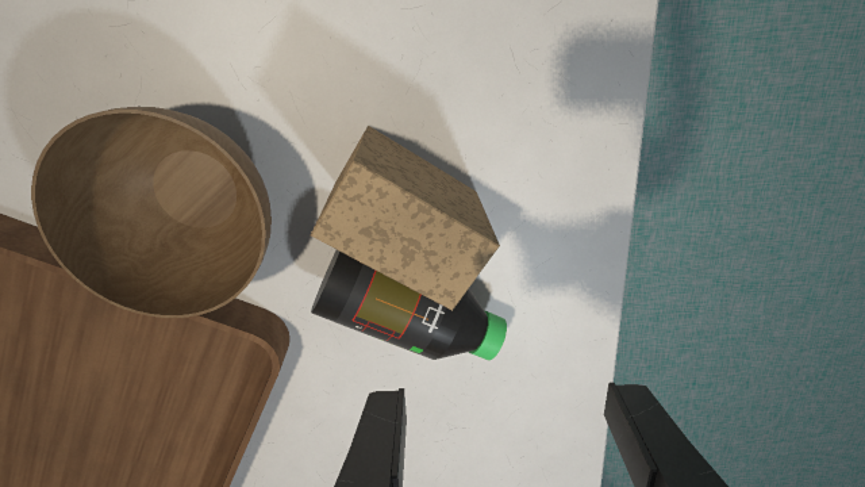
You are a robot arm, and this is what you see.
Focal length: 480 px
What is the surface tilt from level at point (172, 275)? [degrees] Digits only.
60
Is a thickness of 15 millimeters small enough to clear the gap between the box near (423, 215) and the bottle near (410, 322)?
no
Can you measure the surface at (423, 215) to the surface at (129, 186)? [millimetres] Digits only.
190
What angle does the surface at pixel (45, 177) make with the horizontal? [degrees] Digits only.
87
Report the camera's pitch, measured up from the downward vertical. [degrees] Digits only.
24
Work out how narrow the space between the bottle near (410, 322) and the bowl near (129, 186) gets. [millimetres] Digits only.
36
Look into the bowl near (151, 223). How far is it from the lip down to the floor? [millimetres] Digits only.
56
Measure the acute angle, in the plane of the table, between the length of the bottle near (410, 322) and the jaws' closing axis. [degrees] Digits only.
29
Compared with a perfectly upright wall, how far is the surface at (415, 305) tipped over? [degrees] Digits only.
60
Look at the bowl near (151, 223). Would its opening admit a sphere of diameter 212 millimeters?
no
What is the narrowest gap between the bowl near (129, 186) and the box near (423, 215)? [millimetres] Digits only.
29
